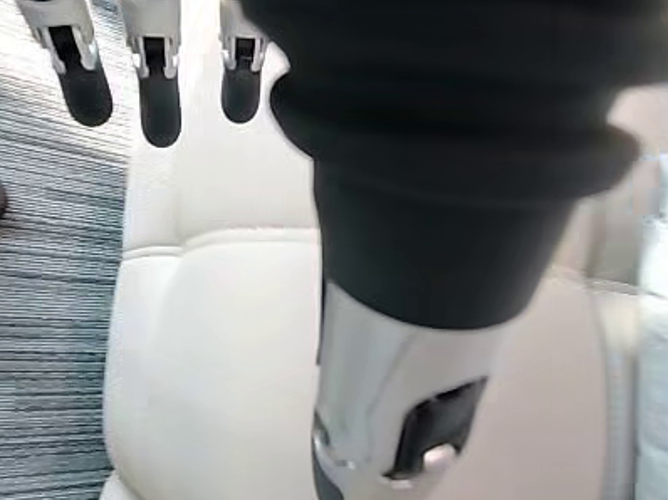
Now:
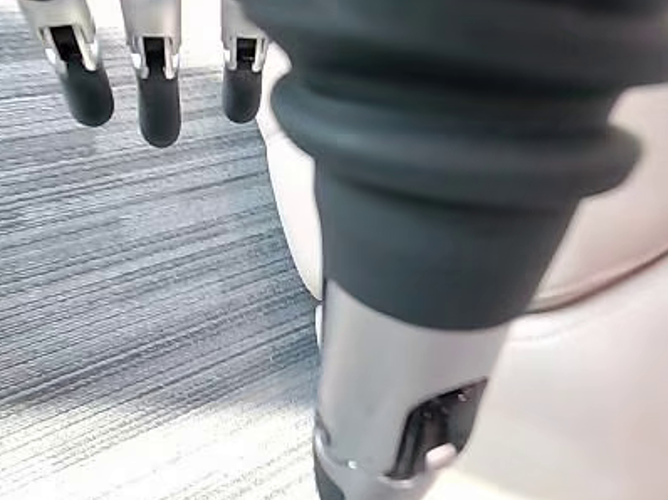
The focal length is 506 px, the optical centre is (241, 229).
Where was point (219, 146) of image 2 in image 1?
[84, 238]
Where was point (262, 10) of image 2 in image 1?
on the gripper
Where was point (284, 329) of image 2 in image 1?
[76, 474]
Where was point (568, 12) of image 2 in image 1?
on the gripper
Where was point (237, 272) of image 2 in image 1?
[45, 387]
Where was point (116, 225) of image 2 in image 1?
out of view
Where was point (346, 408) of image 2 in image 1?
on the gripper
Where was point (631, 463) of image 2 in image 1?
out of view
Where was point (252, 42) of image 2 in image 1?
on the gripper
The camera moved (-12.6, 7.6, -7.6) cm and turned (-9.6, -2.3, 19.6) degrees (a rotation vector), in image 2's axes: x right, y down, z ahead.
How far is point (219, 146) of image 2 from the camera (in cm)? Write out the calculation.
Same point in image 1: (84, 238)
Lens distortion: small
Without the rotation = (84, 238) rotated by (9.6, 2.3, -19.6) degrees = (103, 203)
Disparity in x = 103 − 219 = -116 px
Pixels from centre = 103 − 241 = -138 px
Depth = (focal length × move right − pixels from centre × move ahead) / disparity = (506 × (-12.6) − (-138) × (-7.6)) / (-116) = (-6375.6 − 1048.8) / (-116) = -7424.4 / (-116) = 64.0 cm
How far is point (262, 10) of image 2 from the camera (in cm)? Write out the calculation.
Same point in image 1: it moves with the camera, so can't triangulate
Estimated depth ≈ 5.7 cm
